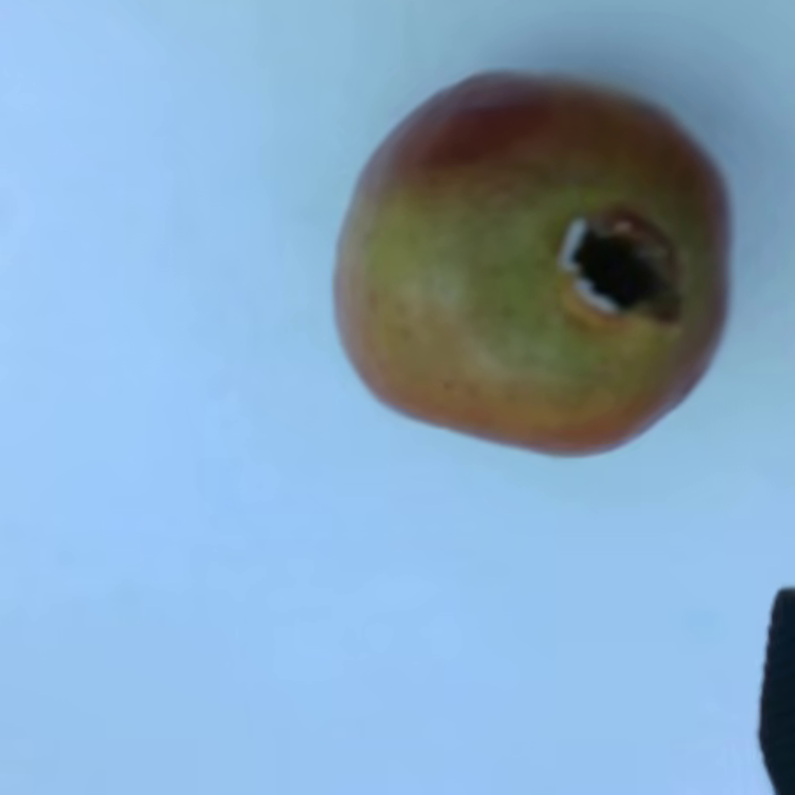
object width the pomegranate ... 7.3 cm
